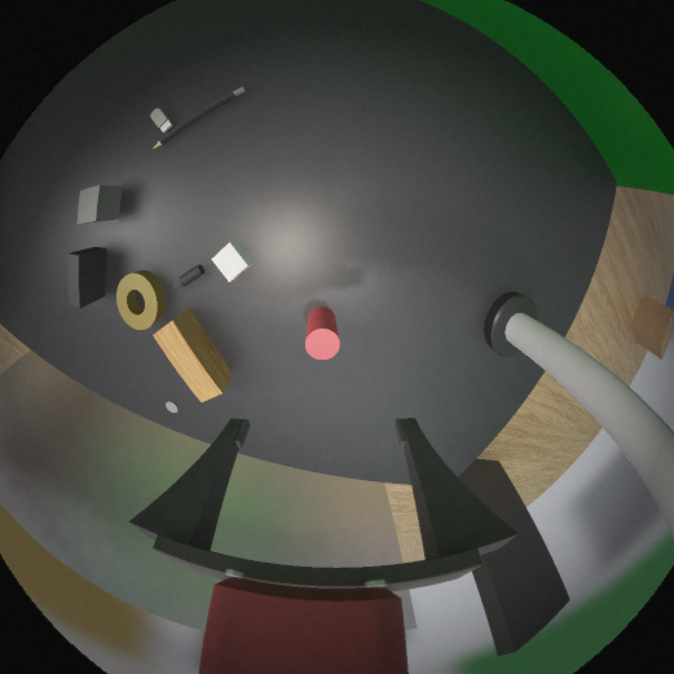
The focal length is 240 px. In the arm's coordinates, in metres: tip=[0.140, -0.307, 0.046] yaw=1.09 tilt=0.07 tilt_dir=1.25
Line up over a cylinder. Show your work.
Cylinder: at (322, 334)
Where the gripper would land: (319, 330)
Gap right in the image ≈ 0.002 m
Gap up in the image ≈ -0.004 m
Image right, in the arm's axes = (cos(yaw), sin(yaw)) = (cos(1.09), sin(1.09)) = (0.462, 0.887)
Image up, in the arm's axes = (-sin(yaw), cos(yaw)) = (-0.887, 0.462)
Move = gap right × image right + gap up × image up = 0.002 × (0.462, 0.887) + (-0.004) × (-0.887, 0.462) = (0.004, 0.000) m
New position = tip + move = (0.140, -0.307) + (0.004, 0.000) = (0.144, -0.307) m
Length of the move = √(0.004² + 0.000²) = 0.004 m
Already lined up (within 0.02 m)? 0.004 < 0.02, so yes
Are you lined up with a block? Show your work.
Block: at (232, 260)
Where the gripper would land: (319, 330)
Gap right in the image ≈ -0.083 m
Gap up in the image ≈ 0.060 m
Image right, in the arm's axes = (cos(yaw), sin(yaw)) = (cos(1.09), sin(1.09)) = (0.462, 0.887)
Image up, in the arm's axes = (-sin(yaw), cos(yaw)) = (-0.887, 0.462)
Move = gap right × image right + gap up × image up = -0.083 × (0.462, 0.887) + 0.060 × (-0.887, 0.462) = (-0.092, -0.046) m
New position = tip + move = (0.140, -0.307) + (-0.092, -0.046) = (0.048, -0.353) m
Length of the move = √((-0.092)² + (-0.046)²) = 0.103 m
Lined up (within 0.02 m)? 0.103 ≥ 0.02, so no
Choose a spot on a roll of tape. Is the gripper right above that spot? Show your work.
Roll of tape: at (150, 294)
Where the gripper would land: (319, 330)
Gap right in the image ≈ -0.193 m
Gap up in the image ≈ 0.041 m
Image right, in the arm's axes = (cos(yaw), sin(yaw)) = (cos(1.09), sin(1.09)) = (0.462, 0.887)
Image up, in the arm's axes = (-sin(yaw), cos(yaw)) = (-0.887, 0.462)
Move = gap right × image right + gap up × image up = -0.193 × (0.462, 0.887) + 0.041 × (-0.887, 0.462) = (-0.126, -0.152) m
New position = tip + move = (0.140, -0.307) + (-0.126, -0.152) = (0.014, -0.459) m
Length of the move = √((-0.126)² + (-0.152)²) = 0.197 m
Lined up (within 0.02 m)? 0.197 ≥ 0.02, so no
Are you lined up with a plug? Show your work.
Plug: at (189, 277)
Where the gripper would land: (319, 330)
Gap right in the image ≈ -0.139 m
Gap up in the image ≈ 0.050 m
Image right, in the arm's axes = (cos(yaw), sin(yaw)) = (cos(1.09), sin(1.09)) = (0.462, 0.887)
Image up, in the arm's axes = (-sin(yaw), cos(yaw)) = (-0.887, 0.462)
Move = gap right × image right + gap up × image up = -0.139 × (0.462, 0.887) + 0.050 × (-0.887, 0.462) = (-0.109, -0.100) m
New position = tip + move = (0.140, -0.307) + (-0.109, -0.100) = (0.031, -0.407) m
Length of the move = √((-0.109)² + (-0.100)²) = 0.148 m
Lined up (within 0.02 m)? 0.148 ≥ 0.02, so no
